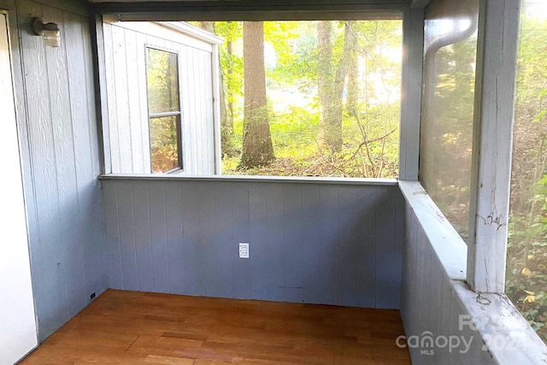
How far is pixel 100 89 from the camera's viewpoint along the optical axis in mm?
3545

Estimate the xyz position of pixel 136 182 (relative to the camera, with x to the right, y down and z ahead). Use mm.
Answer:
(-1066, 0, 3629)

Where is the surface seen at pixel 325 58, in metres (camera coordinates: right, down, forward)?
(0.78, -1.87, 7.04)

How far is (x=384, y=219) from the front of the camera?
3.35m

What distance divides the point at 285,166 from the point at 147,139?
3249 mm

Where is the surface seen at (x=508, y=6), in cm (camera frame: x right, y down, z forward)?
(68, -51, 135)

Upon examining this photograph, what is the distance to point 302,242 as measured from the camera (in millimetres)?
3471

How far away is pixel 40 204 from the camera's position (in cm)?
294

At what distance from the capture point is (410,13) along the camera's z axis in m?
3.13

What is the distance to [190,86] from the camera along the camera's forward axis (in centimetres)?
556

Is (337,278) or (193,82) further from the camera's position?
(193,82)

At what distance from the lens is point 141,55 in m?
4.34

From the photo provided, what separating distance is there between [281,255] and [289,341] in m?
0.72

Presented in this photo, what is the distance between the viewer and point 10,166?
2.66 metres

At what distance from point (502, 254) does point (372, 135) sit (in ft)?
17.1

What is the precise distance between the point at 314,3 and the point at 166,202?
1.82 meters

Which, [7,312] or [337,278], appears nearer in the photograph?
[7,312]

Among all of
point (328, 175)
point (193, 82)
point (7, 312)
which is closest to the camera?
point (7, 312)

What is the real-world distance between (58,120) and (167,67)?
2043mm

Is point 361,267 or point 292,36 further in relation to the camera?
point 292,36

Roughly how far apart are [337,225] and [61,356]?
198cm

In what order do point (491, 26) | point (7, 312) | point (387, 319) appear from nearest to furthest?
point (491, 26), point (7, 312), point (387, 319)

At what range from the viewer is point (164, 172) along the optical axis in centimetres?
485
